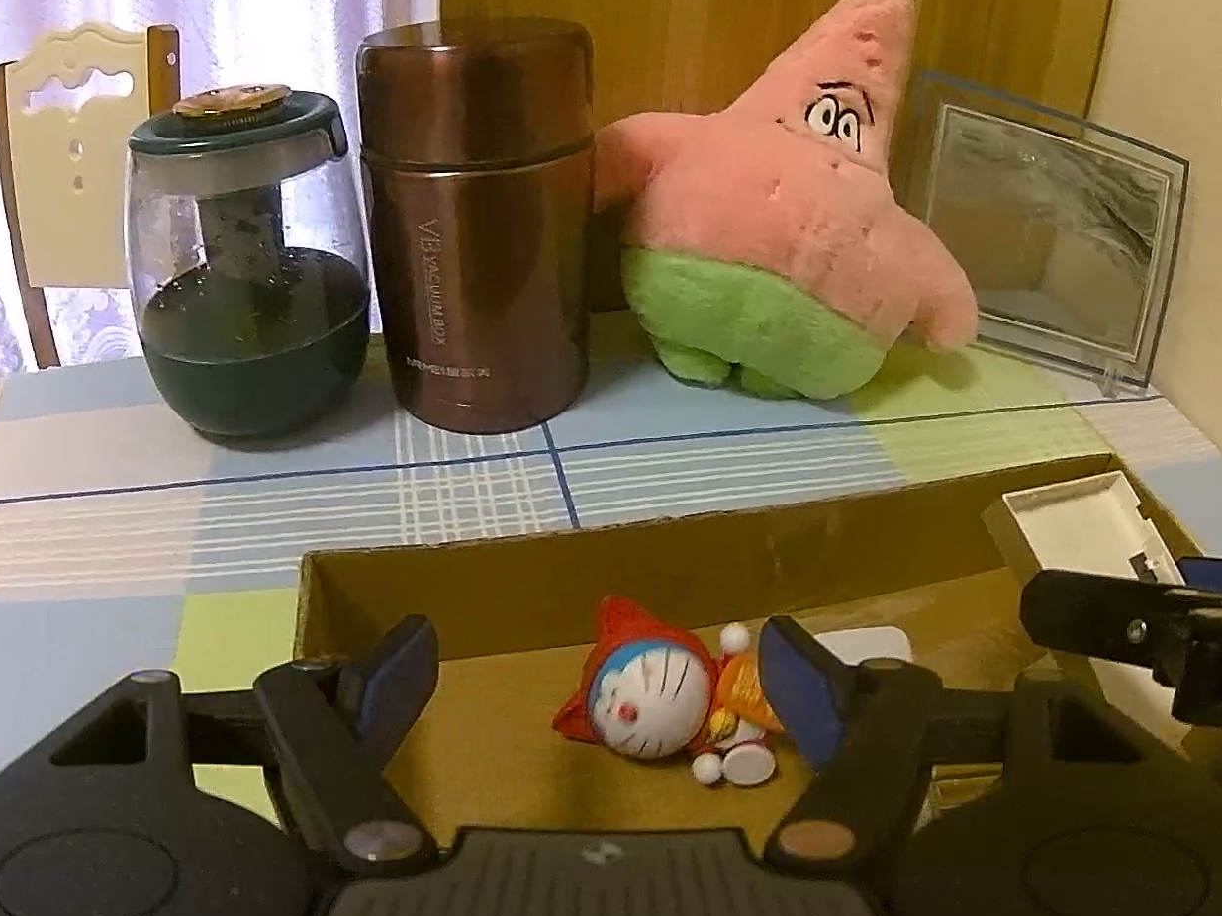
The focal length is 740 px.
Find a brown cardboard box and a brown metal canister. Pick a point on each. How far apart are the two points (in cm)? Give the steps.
Brown cardboard box: at (915, 560), depth ≈ 28.4 cm
Brown metal canister: at (475, 113), depth ≈ 28.3 cm
Difference in the image plane ≈ 26.0 cm
Depth difference = 28.4 - 28.3 = 0.1 cm
Distance = √(difference in the image plane² + depth difference²) = √(26.0² + 0.1²) = 26.0 cm
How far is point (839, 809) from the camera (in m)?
0.064
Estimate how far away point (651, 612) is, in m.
0.264
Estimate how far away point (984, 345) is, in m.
0.466
